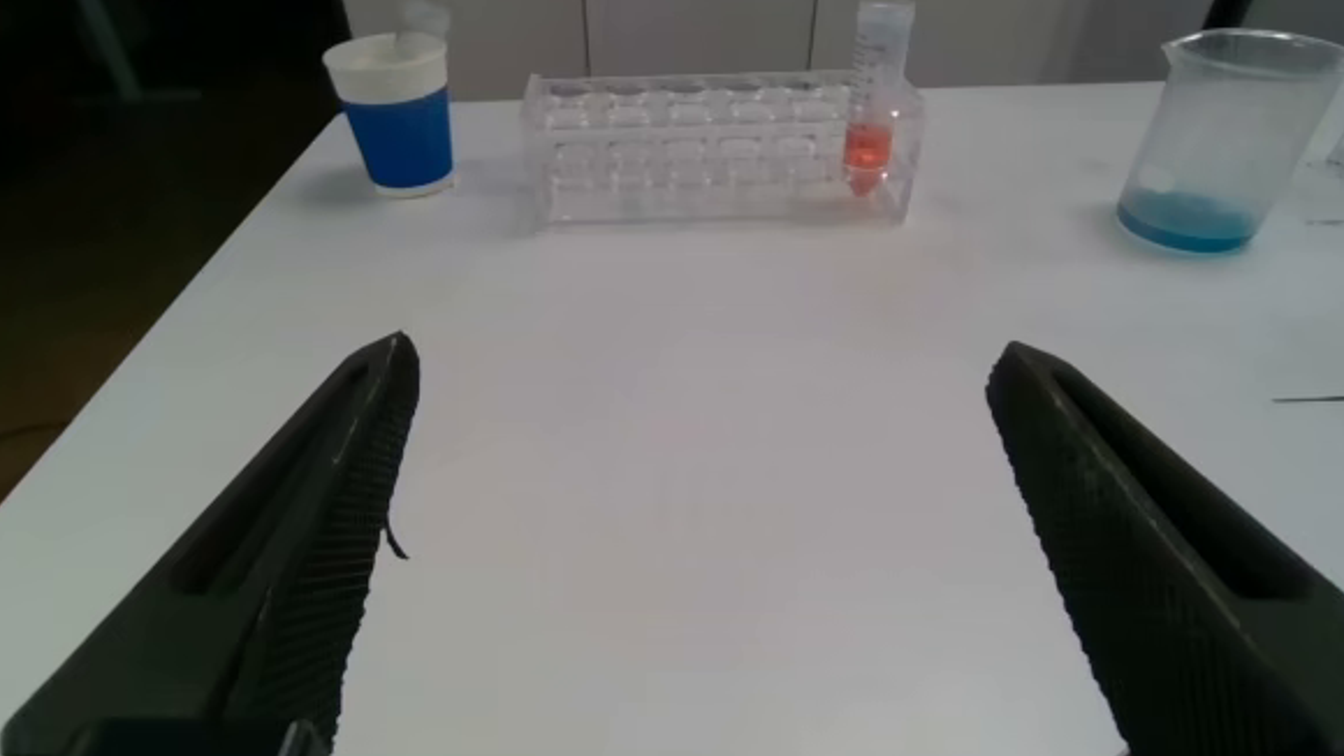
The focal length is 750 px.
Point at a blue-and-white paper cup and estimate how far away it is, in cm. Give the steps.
Location: (385, 68)
Edge pixels: (384, 36), (392, 196)
Apparent size = sqrt((392 - 384)**2 + (196 - 36)**2) = 160 px
Physical size ~ 10.7 cm
Distance from the camera = focal length * physical size / apparent size = 750 * 10.7 / 160 = 50.2 cm
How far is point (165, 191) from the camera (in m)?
2.358
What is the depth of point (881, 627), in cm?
25.5
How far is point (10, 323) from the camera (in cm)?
182.3
